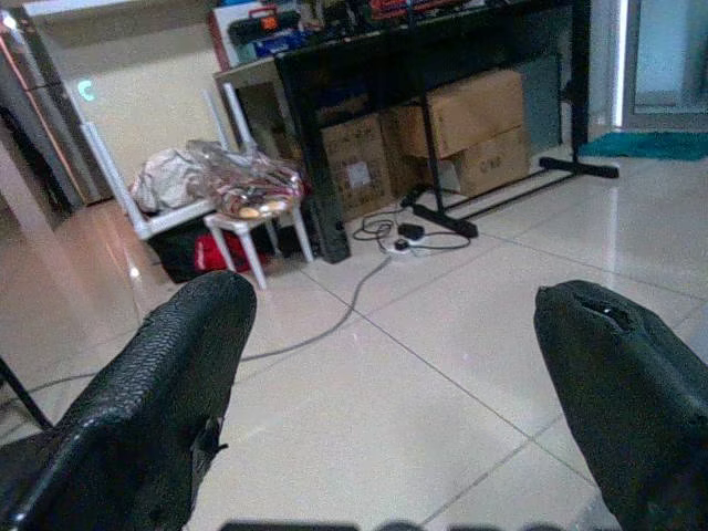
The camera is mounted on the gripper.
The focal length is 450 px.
Q: depth of the spot at (393, 507)
In centimetres, please. Just the number.
A: 71
Q: From this vantage point, how far off is the spot at (548, 447) (centimetres)? Just the number.
A: 75
Q: Which one's nearer, the spot at (448, 267) or the spot at (157, 360)?
A: spot at (157, 360)
Q: please estimate depth for the spot at (214, 221)
In centimetres, please. Just the number.
A: 146
Q: If I'm looking through this camera, how far away is the spot at (318, 220) (centimetres)? Just the number.
A: 146
